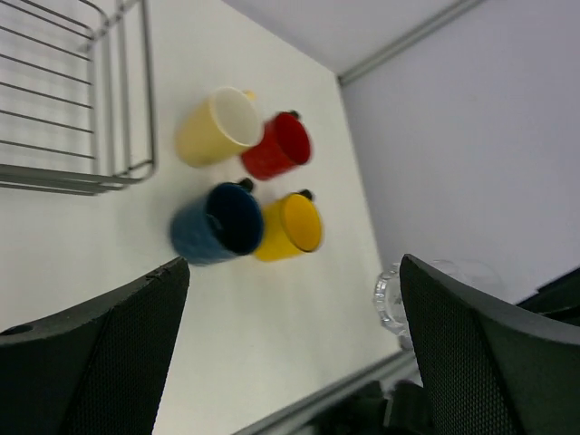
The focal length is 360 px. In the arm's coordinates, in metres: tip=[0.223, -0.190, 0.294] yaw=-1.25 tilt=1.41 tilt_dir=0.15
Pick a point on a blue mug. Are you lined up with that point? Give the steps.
Blue mug: pixel (208, 235)
Where the gripper would land if lowered vertically: (73, 333)
Offset right in the picture ≈ 0.087 m
Offset up in the picture ≈ 0.105 m
Picture right, in the arm's axes = (cos(yaw), sin(yaw)) = (cos(-1.25), sin(-1.25)) = (0.315, -0.949)
Picture up, in the arm's axes = (-sin(yaw), cos(yaw)) = (0.949, 0.315)
Move = offset right × picture right + offset up × picture up = 0.087 × (0.315, -0.949) + 0.105 × (0.949, 0.315) = (0.127, -0.049) m
New position = tip + move = (0.223, -0.190) + (0.127, -0.049) = (0.350, -0.239) m
Length of the move = √(0.127² + (-0.049)²) = 0.136 m
Lined up (within 0.02 m)? 0.136 ≥ 0.02, so no
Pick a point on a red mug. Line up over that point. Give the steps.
Red mug: pixel (281, 160)
Where the gripper would land if lowered vertically: (73, 333)
Offset right in the picture ≈ 0.200 m
Offset up in the picture ≈ 0.265 m
Picture right, in the arm's axes = (cos(yaw), sin(yaw)) = (cos(-1.25), sin(-1.25)) = (0.315, -0.949)
Picture up, in the arm's axes = (-sin(yaw), cos(yaw)) = (0.949, 0.315)
Move = offset right × picture right + offset up × picture up = 0.200 × (0.315, -0.949) + 0.265 × (0.949, 0.315) = (0.314, -0.106) m
New position = tip + move = (0.223, -0.190) + (0.314, -0.106) = (0.537, -0.296) m
Length of the move = √(0.314² + (-0.106)²) = 0.331 m
Lined up to begin with (within 0.02 m)? 0.331 ≥ 0.02, so no
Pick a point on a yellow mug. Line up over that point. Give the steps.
Yellow mug: pixel (204, 136)
Where the gripper would land if lowered vertically: (73, 333)
Offset right in the picture ≈ 0.068 m
Offset up in the picture ≈ 0.232 m
Picture right, in the arm's axes = (cos(yaw), sin(yaw)) = (cos(-1.25), sin(-1.25)) = (0.315, -0.949)
Picture up, in the arm's axes = (-sin(yaw), cos(yaw)) = (0.949, 0.315)
Move = offset right × picture right + offset up × picture up = 0.068 × (0.315, -0.949) + 0.232 × (0.949, 0.315) = (0.242, 0.009) m
New position = tip + move = (0.223, -0.190) + (0.242, 0.009) = (0.465, -0.181) m
Length of the move = √(0.242² + 0.009²) = 0.242 m
Lined up to begin with (within 0.02 m)? 0.242 ≥ 0.02, so no
